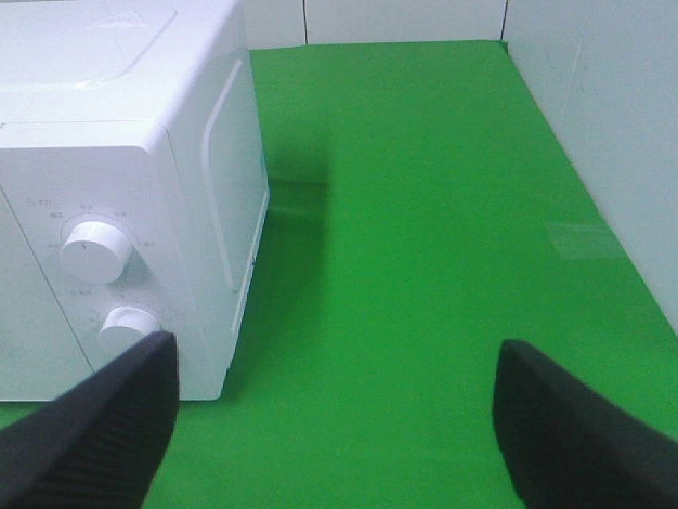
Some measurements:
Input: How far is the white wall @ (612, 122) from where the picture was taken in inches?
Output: 22.6
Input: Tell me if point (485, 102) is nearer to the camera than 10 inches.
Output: No
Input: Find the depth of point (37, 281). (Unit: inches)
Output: 14.1
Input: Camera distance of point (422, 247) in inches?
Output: 22.9
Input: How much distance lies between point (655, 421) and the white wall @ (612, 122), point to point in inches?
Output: 12.2
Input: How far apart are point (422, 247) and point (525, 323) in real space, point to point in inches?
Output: 5.2
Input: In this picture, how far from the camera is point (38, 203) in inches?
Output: 12.5
